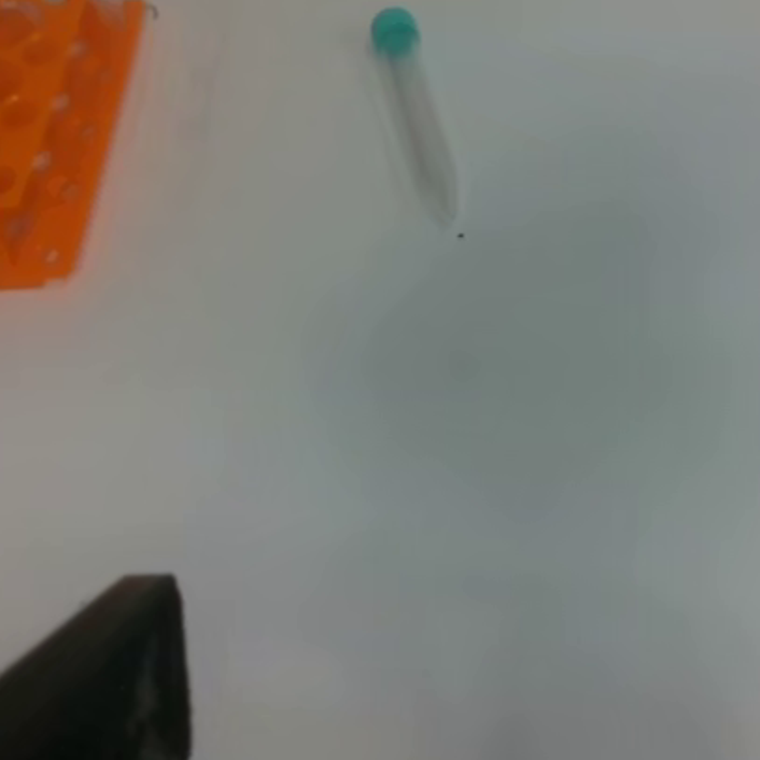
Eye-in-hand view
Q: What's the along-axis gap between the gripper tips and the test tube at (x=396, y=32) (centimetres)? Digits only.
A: 43.9
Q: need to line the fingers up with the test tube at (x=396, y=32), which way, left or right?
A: left
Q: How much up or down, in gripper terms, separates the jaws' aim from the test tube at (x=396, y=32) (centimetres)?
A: 1.8 up
